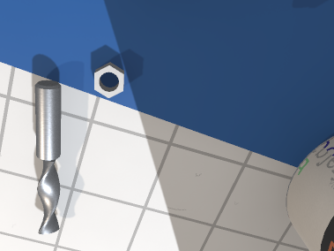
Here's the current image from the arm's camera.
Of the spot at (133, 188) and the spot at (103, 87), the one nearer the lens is the spot at (103, 87).
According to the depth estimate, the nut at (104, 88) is 0.15 meters from the camera.
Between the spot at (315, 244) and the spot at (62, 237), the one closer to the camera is the spot at (315, 244).
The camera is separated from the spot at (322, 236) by 0.15 meters.
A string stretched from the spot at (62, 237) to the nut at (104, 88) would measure 0.09 meters.
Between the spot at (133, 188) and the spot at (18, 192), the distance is 0.06 meters.
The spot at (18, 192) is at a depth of 0.18 meters.
